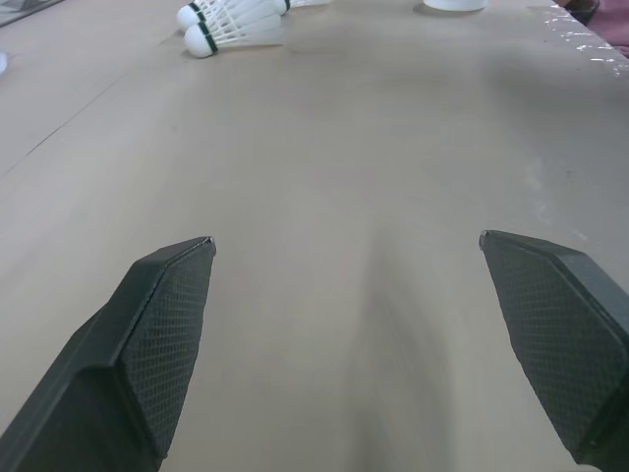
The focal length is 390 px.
- Euclidean distance the point at [387, 380] to the point at [478, 409] (inches): 1.1
- Euclidean distance the point at [162, 441] to the point at [405, 344] (inches): 3.4
- Euclidean distance the point at [552, 358] to the point at [333, 453] (inches): 2.6
- camera-to-point at [162, 441] distance (inches): 2.6
- greater camera distance (the point at [405, 344], the point at [552, 358]): point at [405, 344]
- the point at [387, 380] depth (inches): 4.9
- range to the point at [478, 409] (inches): 4.5
- closest to lens, the point at [333, 453] or the point at [163, 140]: point at [333, 453]
